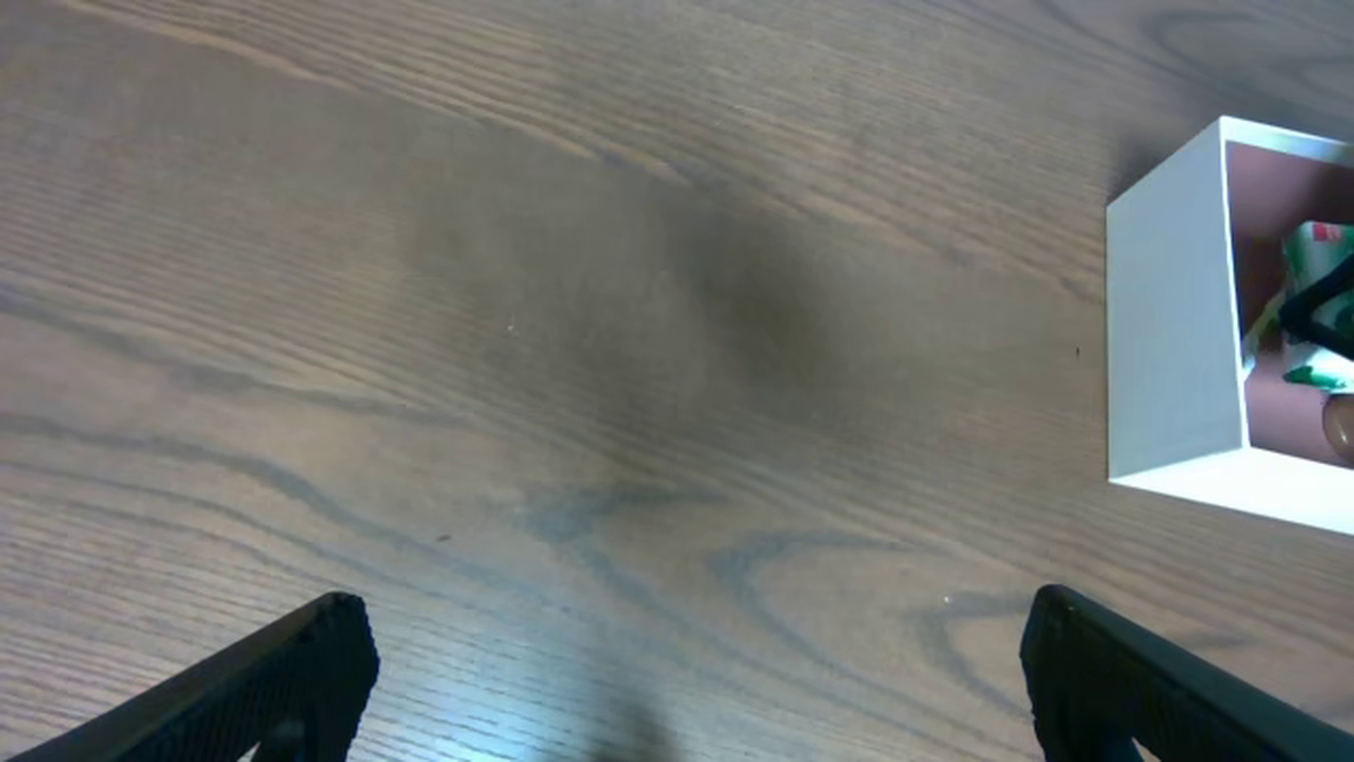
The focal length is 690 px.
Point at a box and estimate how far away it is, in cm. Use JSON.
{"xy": [1215, 426], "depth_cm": 32.4}
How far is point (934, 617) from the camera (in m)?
0.36
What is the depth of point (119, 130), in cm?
39.1
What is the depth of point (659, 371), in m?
0.39
